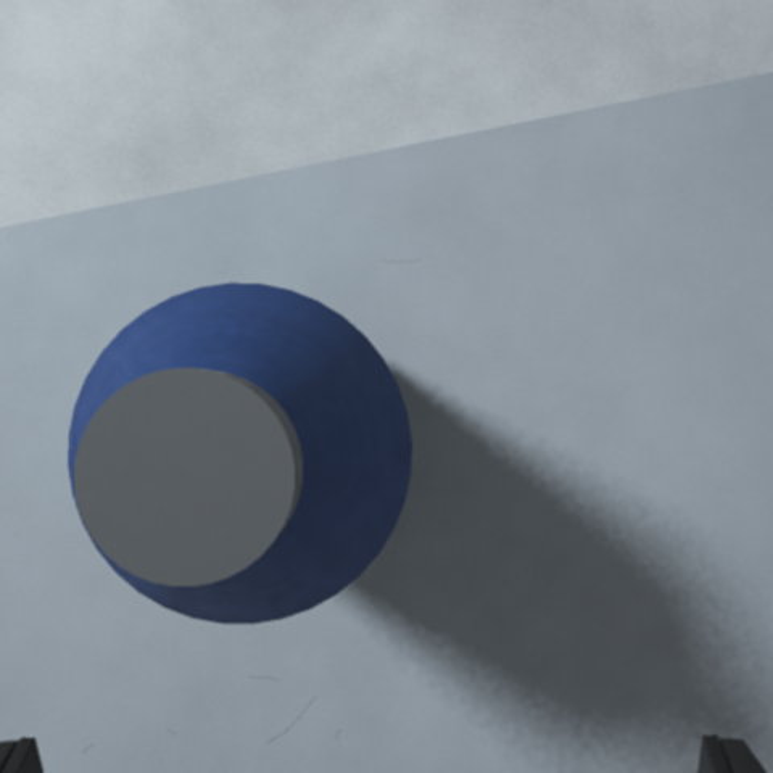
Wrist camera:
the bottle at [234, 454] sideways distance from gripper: left: 2.0 centimeters
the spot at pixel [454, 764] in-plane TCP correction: right: 1.3 centimeters, down: 14.3 centimeters
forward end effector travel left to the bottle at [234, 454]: 2.8 centimeters
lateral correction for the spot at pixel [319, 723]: left
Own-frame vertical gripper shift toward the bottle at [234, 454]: up
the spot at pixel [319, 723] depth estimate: 30.3 centimeters
